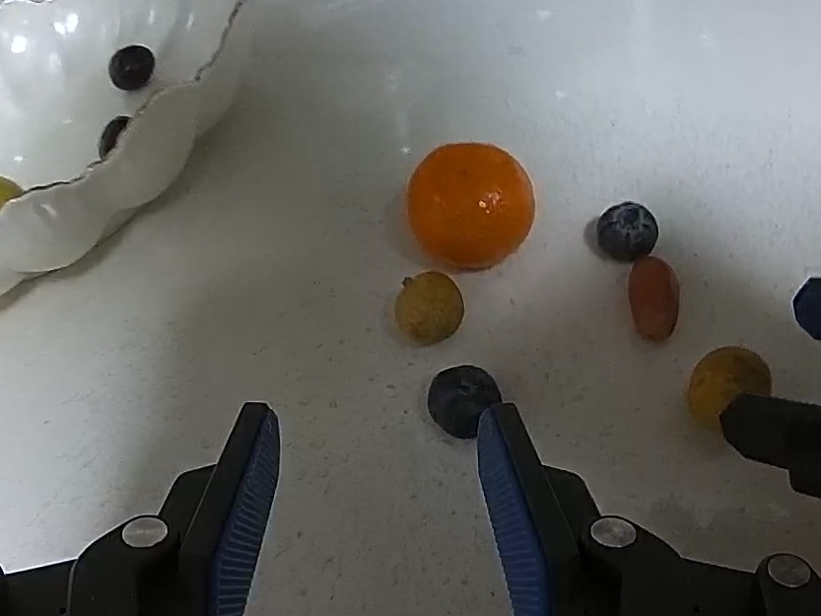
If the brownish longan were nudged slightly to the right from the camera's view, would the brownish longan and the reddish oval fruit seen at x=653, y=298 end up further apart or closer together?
closer together
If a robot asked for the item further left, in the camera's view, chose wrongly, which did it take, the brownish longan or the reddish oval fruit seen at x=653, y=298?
the reddish oval fruit
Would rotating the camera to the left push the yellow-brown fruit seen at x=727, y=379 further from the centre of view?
yes
